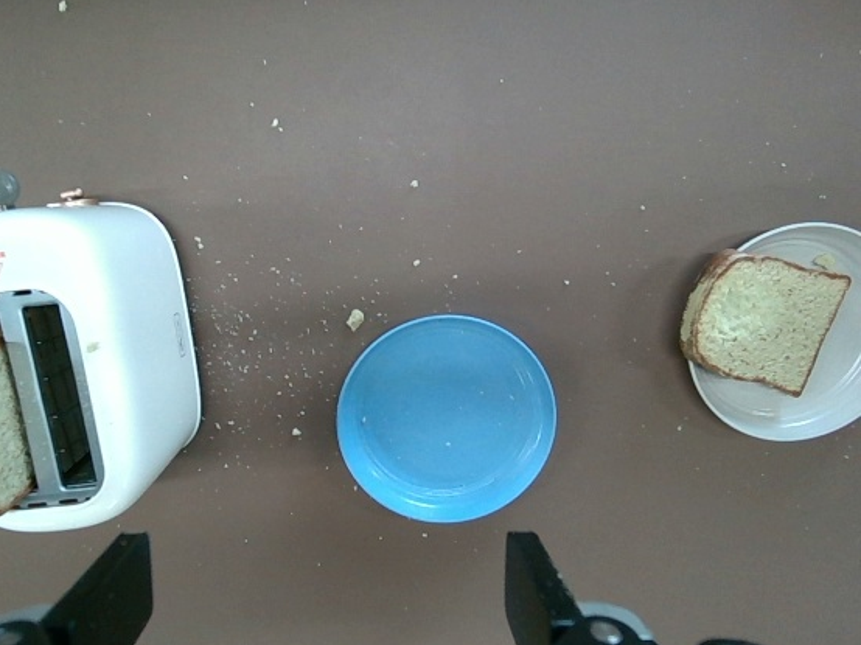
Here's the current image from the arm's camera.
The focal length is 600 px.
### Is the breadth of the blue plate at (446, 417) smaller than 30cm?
yes

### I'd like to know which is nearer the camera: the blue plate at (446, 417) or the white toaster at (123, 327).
white toaster

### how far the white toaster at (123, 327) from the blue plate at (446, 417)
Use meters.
0.298

